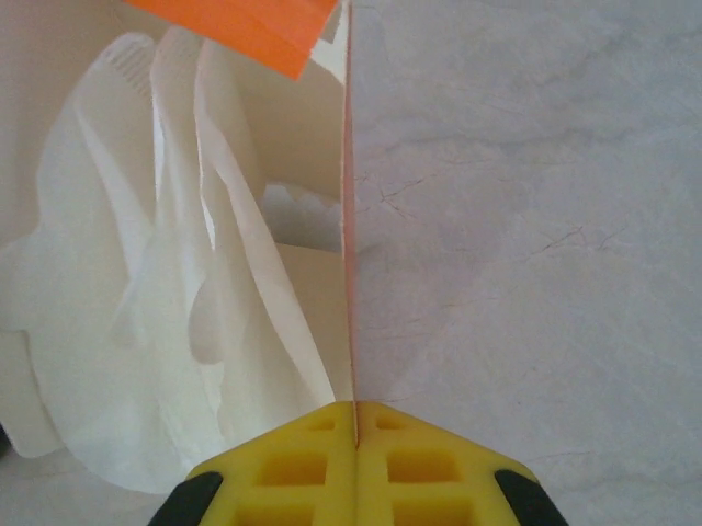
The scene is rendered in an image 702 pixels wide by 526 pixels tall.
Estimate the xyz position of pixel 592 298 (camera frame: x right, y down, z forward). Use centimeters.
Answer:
(11.9, 1.6, 20.6)

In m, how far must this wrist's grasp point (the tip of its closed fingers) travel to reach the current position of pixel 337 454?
0.025

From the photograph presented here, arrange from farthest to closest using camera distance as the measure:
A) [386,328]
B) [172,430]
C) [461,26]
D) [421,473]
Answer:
[461,26] → [386,328] → [172,430] → [421,473]

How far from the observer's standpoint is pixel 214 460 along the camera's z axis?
67 mm

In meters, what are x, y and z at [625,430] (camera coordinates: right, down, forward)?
(0.129, 0.076, 0.196)

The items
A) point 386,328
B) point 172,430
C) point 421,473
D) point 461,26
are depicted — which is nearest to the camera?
point 421,473

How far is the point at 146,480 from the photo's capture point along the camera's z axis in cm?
16.8

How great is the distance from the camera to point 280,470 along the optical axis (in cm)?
7.1

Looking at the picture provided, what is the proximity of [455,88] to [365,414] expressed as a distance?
190 mm

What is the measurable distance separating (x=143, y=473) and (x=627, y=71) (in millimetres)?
306

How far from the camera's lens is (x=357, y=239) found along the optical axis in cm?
20.2

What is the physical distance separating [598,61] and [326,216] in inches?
6.80

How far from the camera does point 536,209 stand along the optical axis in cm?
21.2

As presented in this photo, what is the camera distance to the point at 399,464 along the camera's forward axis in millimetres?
71

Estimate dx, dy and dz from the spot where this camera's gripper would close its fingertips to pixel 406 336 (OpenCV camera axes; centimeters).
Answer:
(2.6, -0.2, 10.2)

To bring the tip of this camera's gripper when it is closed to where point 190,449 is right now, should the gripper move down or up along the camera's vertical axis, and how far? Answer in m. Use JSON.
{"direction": "down", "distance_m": 0.037}

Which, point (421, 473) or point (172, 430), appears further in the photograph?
point (172, 430)

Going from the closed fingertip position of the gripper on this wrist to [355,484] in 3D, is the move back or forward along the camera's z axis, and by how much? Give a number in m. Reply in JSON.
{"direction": "back", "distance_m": 0.032}

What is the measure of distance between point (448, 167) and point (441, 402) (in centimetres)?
11.2

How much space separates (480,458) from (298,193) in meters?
0.156

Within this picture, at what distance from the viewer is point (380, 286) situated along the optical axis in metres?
0.197

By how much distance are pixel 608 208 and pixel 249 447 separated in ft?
0.706

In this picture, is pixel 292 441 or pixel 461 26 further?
pixel 461 26

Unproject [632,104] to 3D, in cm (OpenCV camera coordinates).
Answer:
(15.3, -8.6, 22.8)

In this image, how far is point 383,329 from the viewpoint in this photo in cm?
19.4

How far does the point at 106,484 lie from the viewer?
17.2 cm

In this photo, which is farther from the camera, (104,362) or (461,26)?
(461,26)
